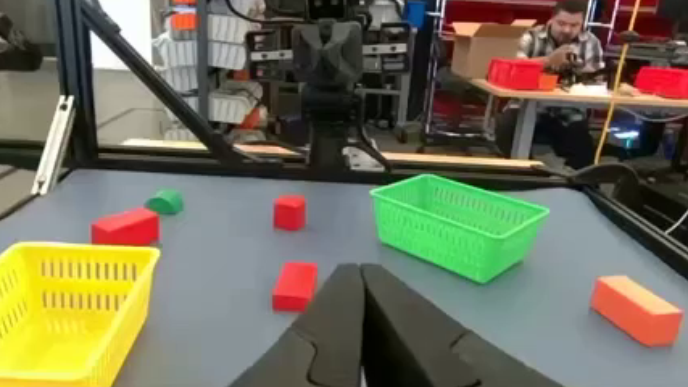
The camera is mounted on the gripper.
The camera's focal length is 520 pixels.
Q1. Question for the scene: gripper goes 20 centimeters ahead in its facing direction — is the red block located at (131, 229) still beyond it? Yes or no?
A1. Yes.

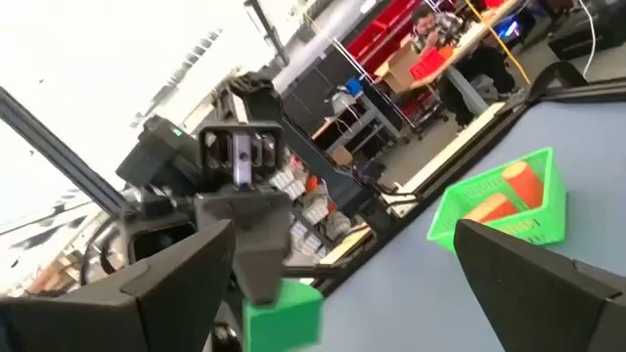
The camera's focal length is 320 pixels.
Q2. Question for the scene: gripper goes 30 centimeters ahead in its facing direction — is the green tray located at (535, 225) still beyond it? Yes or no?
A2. No.

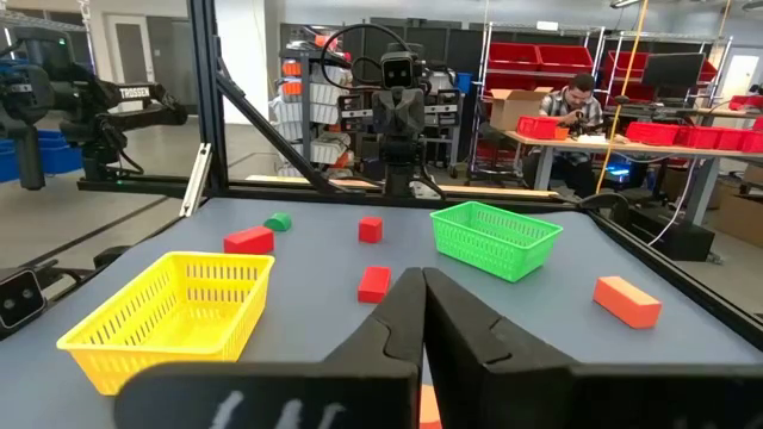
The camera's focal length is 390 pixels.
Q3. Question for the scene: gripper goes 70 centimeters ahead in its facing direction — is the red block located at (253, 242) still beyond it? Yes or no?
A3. No.

